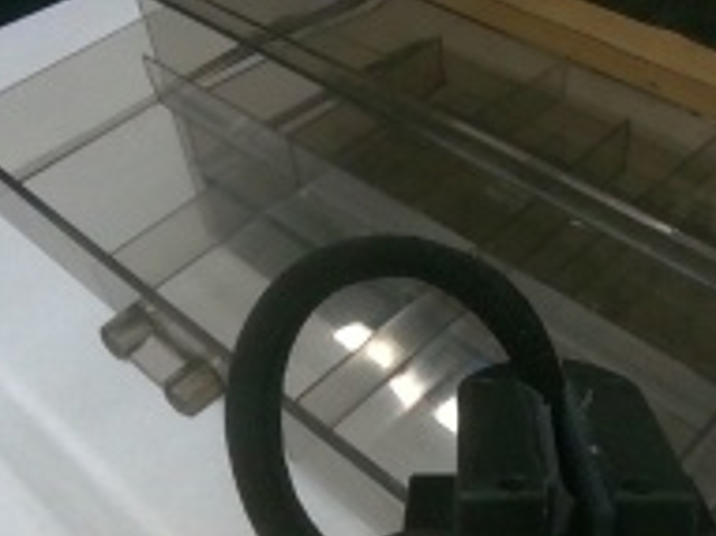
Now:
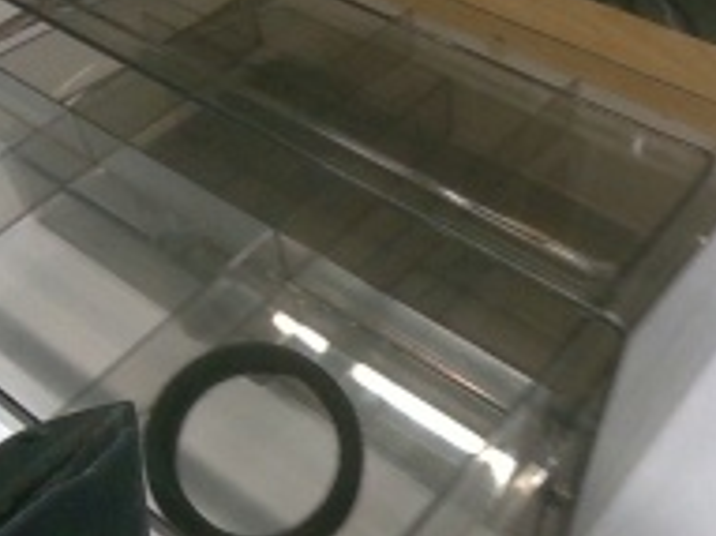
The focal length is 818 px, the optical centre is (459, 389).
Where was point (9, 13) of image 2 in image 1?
[227, 47]
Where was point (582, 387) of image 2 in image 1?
out of view
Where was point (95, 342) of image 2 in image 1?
hidden
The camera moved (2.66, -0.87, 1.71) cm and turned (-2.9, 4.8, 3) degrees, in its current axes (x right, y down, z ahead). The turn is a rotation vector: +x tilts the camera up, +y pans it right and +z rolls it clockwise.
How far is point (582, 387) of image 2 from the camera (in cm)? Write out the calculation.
Match in image 1: out of view, so can't triangulate
Depth: about 15.7 cm
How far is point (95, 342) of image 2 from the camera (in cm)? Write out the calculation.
Match in image 1: hidden, so can't triangulate
Depth: about 27.2 cm
